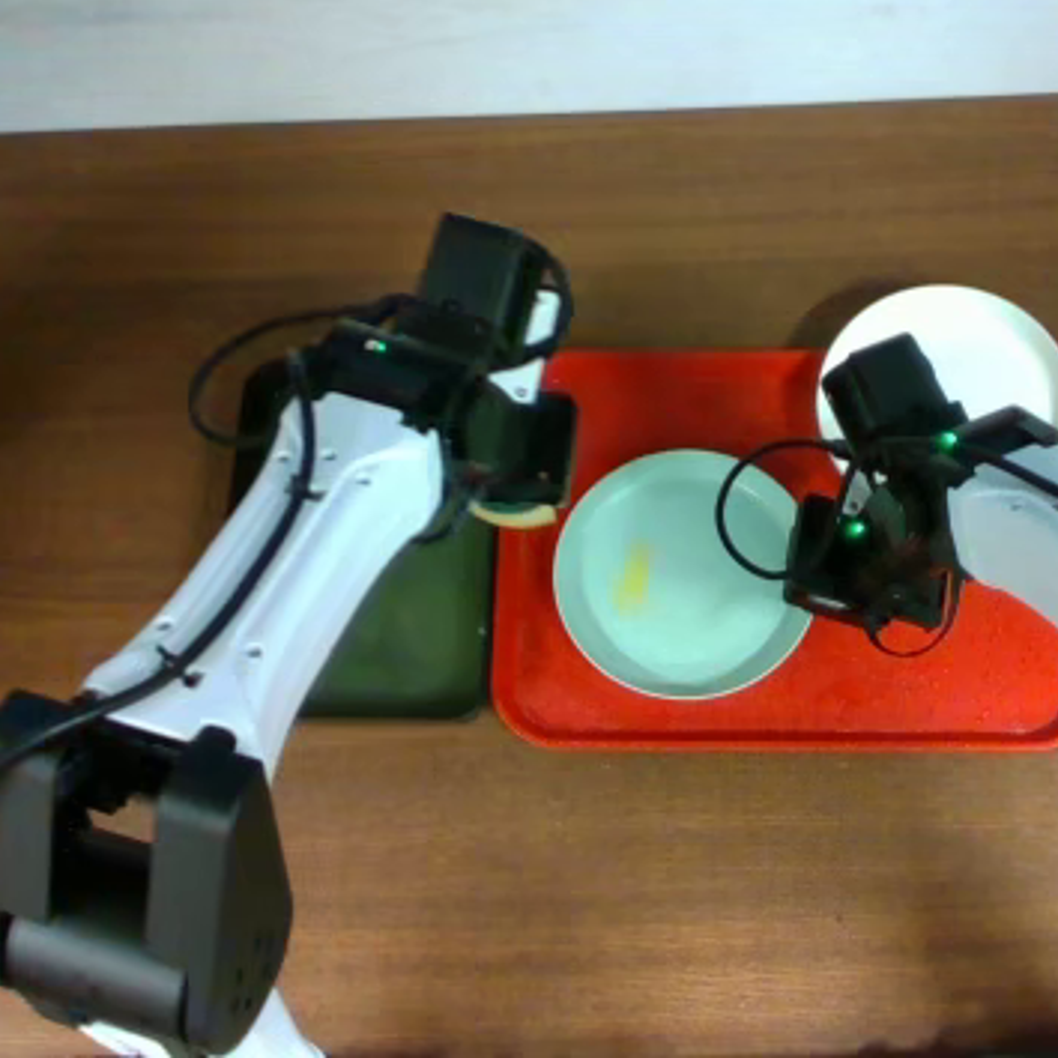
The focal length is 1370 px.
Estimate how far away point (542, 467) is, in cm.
76.9
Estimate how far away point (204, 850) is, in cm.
43.6
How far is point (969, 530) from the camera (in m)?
0.642
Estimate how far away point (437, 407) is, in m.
0.573
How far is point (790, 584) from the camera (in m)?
0.822
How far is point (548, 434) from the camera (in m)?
0.770
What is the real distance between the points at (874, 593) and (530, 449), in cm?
22.0
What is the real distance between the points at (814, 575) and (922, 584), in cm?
6.9
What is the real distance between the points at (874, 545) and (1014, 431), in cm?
14.2
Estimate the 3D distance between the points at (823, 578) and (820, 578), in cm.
0.2
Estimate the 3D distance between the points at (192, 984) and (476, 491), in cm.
36.4
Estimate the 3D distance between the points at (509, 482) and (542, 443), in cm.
2.9
